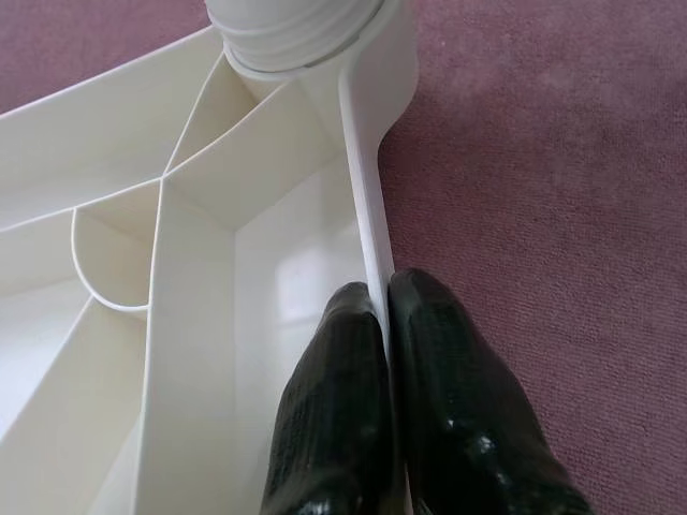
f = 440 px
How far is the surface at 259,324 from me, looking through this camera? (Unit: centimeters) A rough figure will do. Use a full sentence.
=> The surface at 259,324 appears at a camera distance of 15 centimeters.
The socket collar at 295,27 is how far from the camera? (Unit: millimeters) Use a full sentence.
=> From the lens, the socket collar at 295,27 is about 117 millimeters away.
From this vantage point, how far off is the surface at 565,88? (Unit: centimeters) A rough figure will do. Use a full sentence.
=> The surface at 565,88 sits 16 centimeters from the camera.
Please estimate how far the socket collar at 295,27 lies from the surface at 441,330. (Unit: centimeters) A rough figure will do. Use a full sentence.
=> A straight line from the socket collar at 295,27 to the surface at 441,330 would be 9 centimeters long.
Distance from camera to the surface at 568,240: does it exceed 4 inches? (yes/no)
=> yes
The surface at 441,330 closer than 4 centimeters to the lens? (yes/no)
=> no
